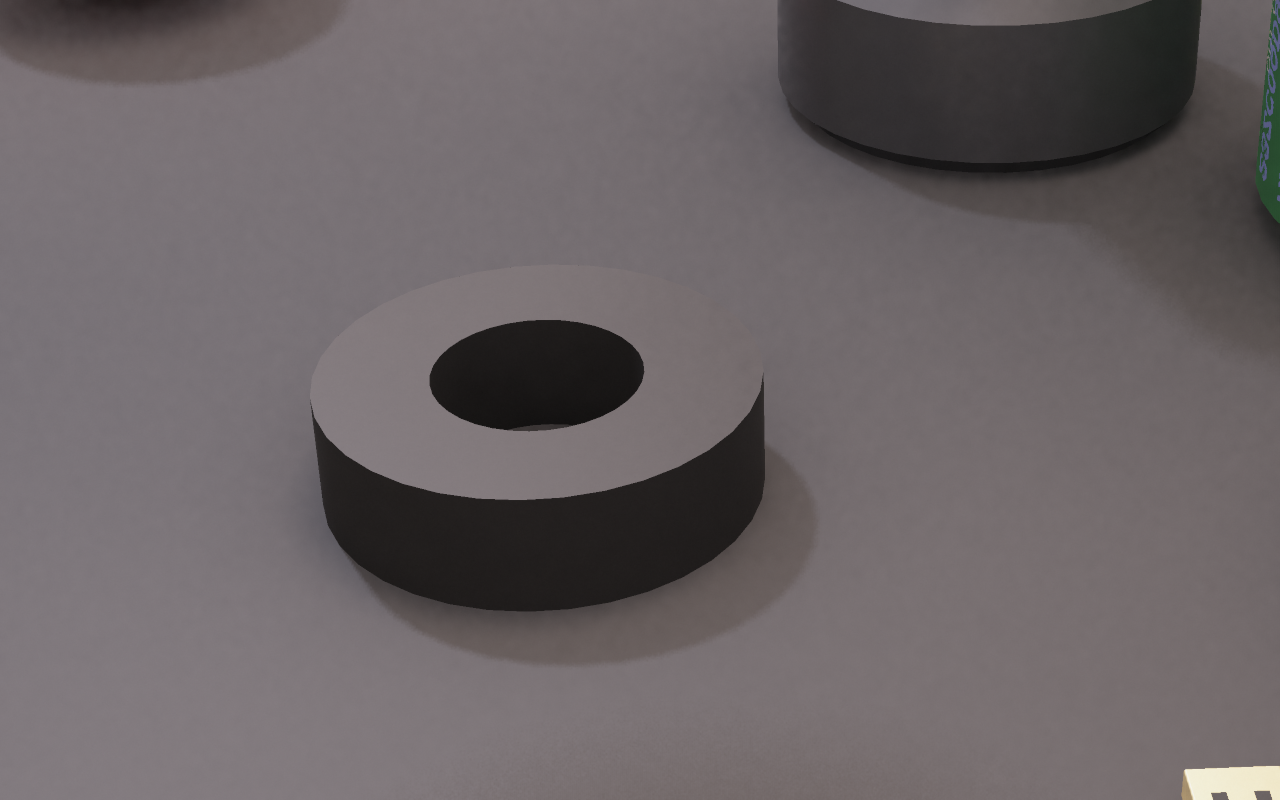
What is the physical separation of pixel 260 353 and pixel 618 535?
95 millimetres

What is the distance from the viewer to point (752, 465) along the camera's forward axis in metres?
0.38

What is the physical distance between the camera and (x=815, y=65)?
1.571 ft

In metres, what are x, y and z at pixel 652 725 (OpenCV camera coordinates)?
(0.002, 0.043, 0.341)

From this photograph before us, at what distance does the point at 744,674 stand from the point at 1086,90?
161mm

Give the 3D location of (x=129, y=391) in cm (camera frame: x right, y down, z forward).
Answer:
(-8.3, -0.1, 41.9)

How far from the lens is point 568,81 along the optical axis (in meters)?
0.52

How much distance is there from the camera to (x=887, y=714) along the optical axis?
34.1 centimetres

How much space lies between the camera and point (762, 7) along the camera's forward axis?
1.782 feet

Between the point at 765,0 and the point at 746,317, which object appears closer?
the point at 746,317

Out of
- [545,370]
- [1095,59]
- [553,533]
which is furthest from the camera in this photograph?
[1095,59]

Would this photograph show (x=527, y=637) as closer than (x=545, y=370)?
Yes

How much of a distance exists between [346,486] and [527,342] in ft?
0.14

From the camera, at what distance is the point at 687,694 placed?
1.135ft

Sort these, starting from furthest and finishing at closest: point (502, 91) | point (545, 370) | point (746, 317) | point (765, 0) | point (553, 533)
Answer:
point (765, 0) → point (502, 91) → point (746, 317) → point (545, 370) → point (553, 533)

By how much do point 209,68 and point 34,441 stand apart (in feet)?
0.47

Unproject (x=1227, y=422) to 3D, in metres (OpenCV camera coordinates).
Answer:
(0.091, 0.003, 0.398)

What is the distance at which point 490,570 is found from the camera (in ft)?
1.18

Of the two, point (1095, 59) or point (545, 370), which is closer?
point (545, 370)

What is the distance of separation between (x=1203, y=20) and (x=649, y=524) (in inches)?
8.85

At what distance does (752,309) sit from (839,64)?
6.3cm

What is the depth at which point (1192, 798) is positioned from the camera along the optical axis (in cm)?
31.5

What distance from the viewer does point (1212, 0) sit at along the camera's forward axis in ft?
1.76
